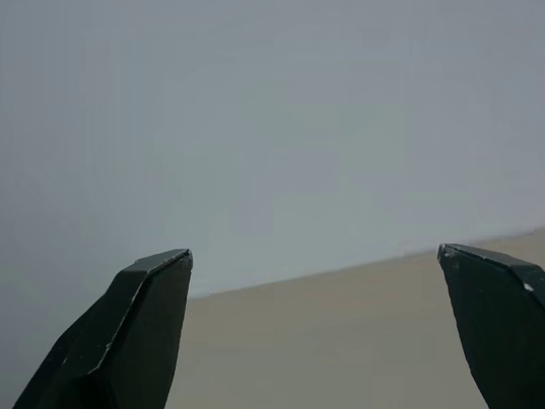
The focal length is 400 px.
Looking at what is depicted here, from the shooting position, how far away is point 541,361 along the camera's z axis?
67 mm

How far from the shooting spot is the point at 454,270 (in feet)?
0.317

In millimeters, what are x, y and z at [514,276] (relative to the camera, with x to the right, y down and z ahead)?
(45, 13, 74)

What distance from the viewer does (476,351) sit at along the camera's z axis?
86 millimetres

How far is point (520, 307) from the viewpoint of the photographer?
72 mm

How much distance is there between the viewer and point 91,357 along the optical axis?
0.058 metres

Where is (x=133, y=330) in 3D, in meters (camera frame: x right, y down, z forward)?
(-0.023, 0.021, 0.066)

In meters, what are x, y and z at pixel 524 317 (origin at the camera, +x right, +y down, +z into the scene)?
(0.045, 0.020, 0.070)

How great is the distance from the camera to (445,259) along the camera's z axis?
0.102 metres

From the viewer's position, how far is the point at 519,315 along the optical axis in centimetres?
7.2

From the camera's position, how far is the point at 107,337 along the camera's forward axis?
0.201 ft

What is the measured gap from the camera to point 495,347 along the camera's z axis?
79mm
